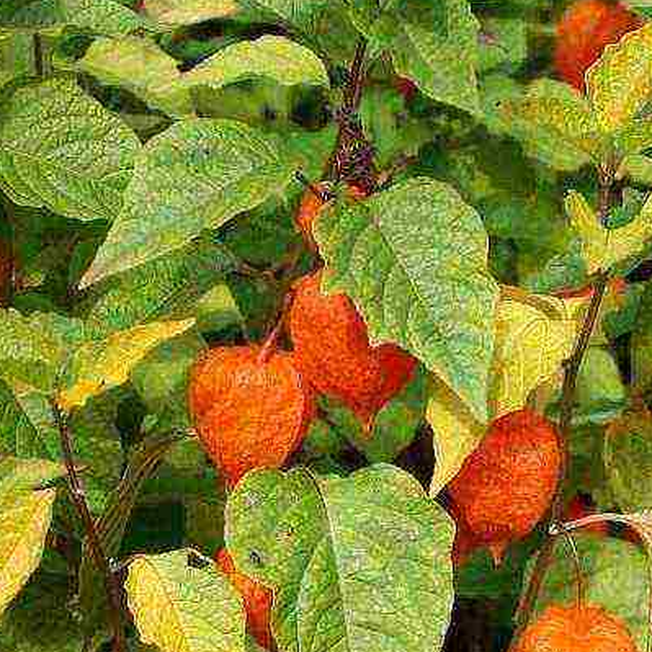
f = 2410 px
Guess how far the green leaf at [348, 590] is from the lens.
73.9 cm.

